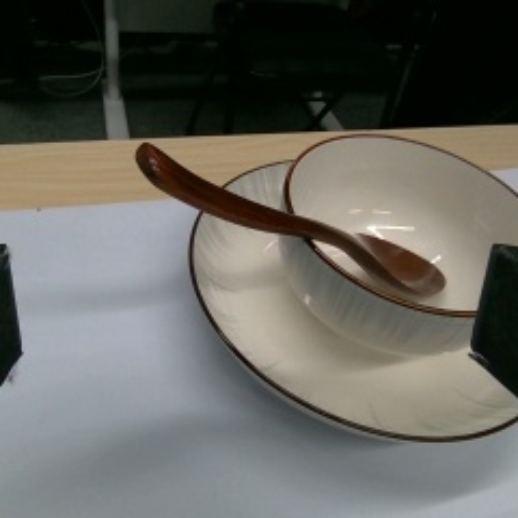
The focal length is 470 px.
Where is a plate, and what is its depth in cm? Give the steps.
Position in the image: (428, 400)
Edge pixels: (189, 267), (485, 433)
Apparent size = √((485 − 189)² + (433 − 267)²) = 339 px
Real size ≈ 13.8 cm
Distance from the camera = focal length × real size ÷ apparent size = 470 × 13.8 ÷ 339 = 19.1 cm
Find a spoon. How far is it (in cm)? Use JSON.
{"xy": [389, 262], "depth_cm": 22.3}
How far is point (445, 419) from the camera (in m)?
0.20
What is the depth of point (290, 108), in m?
1.68
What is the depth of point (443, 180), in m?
0.23
